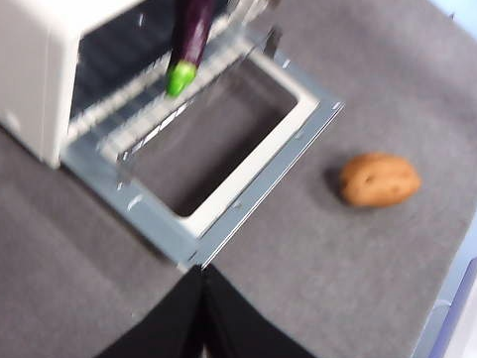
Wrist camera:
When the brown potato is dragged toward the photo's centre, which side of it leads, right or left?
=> Left
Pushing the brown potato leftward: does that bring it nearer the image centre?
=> Yes
